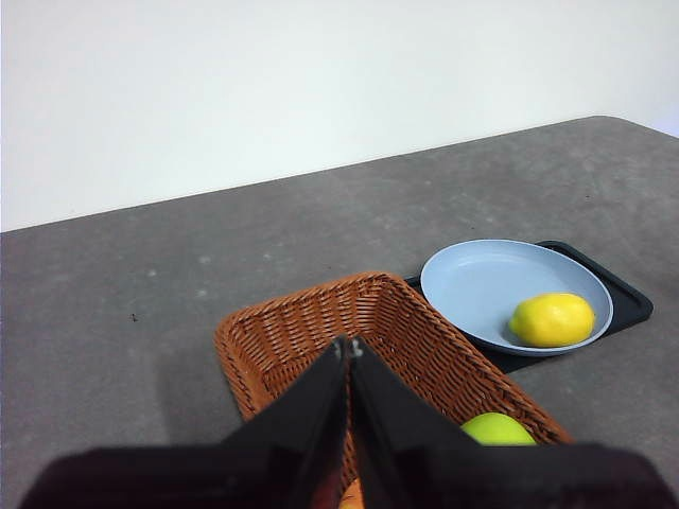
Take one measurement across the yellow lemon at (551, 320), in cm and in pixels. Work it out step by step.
Actual size ≈ 5.2 cm
Edges: (551, 293), (551, 347)
Size in pixels = 347 - 293 = 54 px
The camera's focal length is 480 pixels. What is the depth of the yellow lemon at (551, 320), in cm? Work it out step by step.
Depth = focal length * actual size / size in pixels = 480 * 5.2 / 54 = 46.2 cm
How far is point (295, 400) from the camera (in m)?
0.094
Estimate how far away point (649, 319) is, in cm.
53.6
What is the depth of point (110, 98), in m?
0.661
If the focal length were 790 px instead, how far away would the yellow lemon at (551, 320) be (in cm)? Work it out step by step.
Depth = focal length * actual size / size in pixels = 790 * 5.2 / 54 = 76.1 cm
